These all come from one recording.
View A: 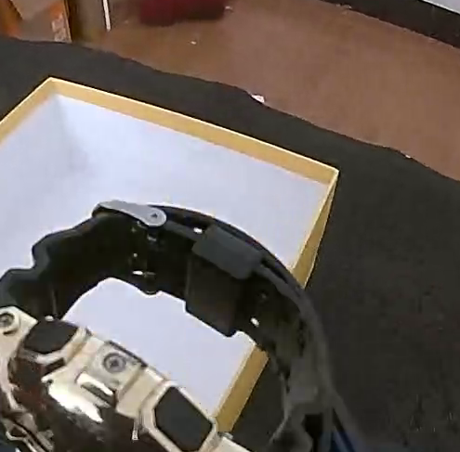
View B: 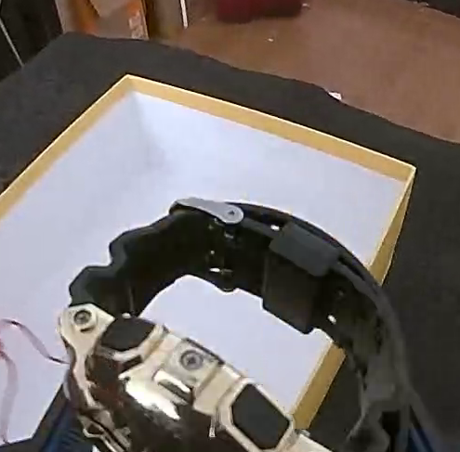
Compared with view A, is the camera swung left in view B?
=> Yes.
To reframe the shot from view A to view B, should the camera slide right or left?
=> Left.
